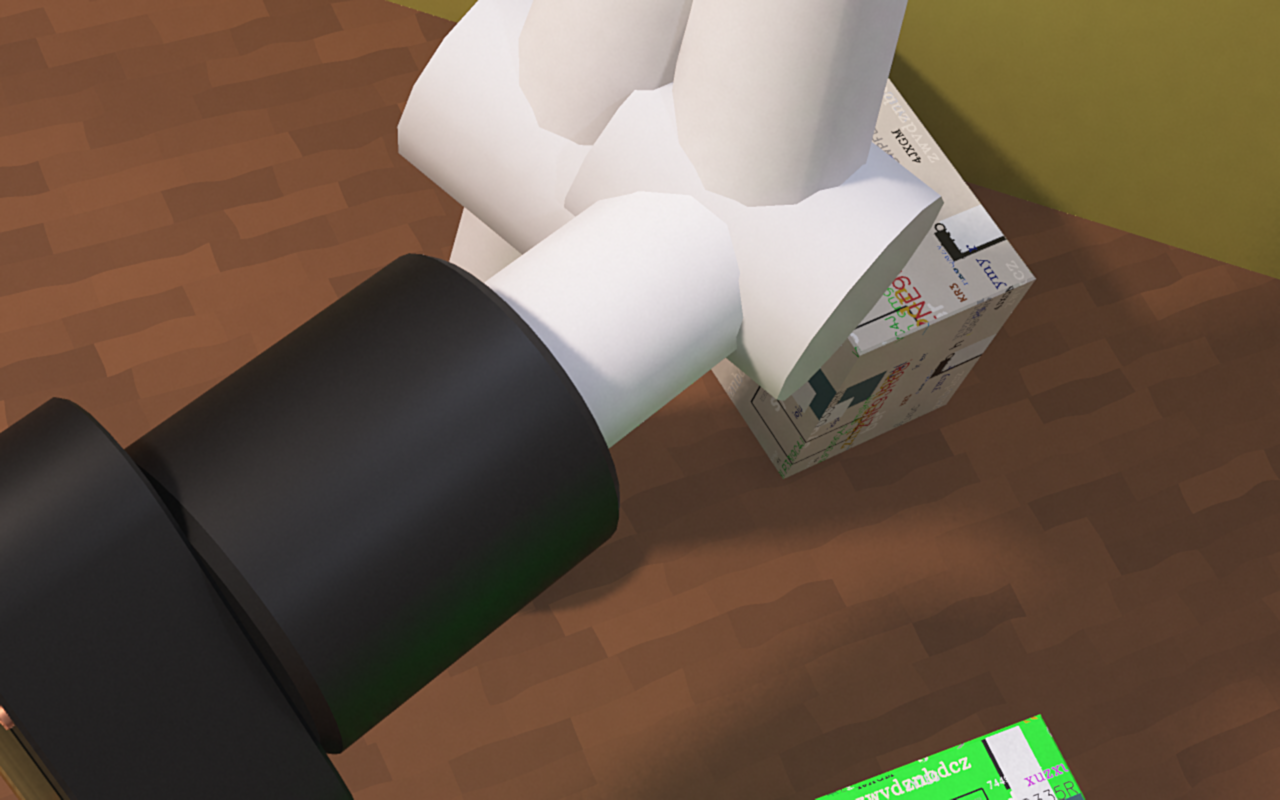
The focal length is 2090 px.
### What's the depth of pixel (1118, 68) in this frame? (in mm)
690

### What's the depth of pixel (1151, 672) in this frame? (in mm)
667

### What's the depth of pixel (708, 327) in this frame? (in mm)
436

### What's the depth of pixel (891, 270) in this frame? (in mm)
466

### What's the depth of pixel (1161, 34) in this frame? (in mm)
673

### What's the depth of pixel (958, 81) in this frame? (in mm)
710

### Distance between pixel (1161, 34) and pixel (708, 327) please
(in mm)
301

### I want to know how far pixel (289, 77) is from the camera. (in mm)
706

